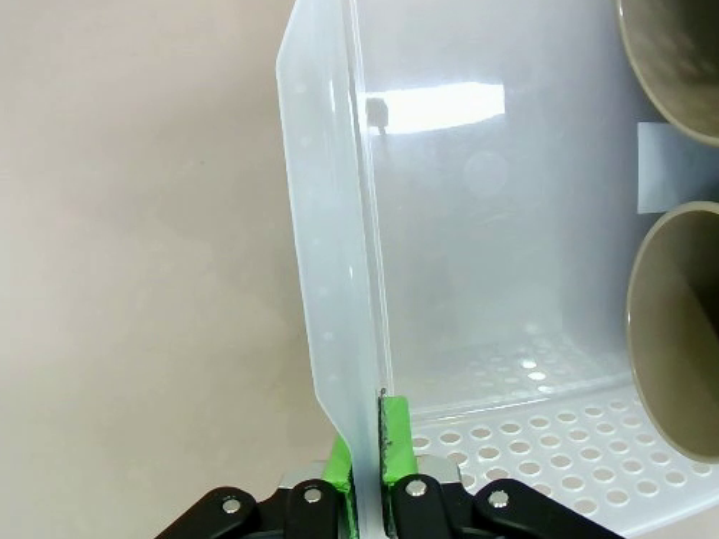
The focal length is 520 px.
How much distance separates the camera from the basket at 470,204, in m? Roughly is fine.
0.18 m
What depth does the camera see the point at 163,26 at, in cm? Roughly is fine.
18 cm
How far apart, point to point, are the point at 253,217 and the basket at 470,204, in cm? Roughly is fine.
8 cm
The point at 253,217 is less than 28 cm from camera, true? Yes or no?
yes
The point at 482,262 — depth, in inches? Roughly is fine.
8 in
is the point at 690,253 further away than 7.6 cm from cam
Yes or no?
yes
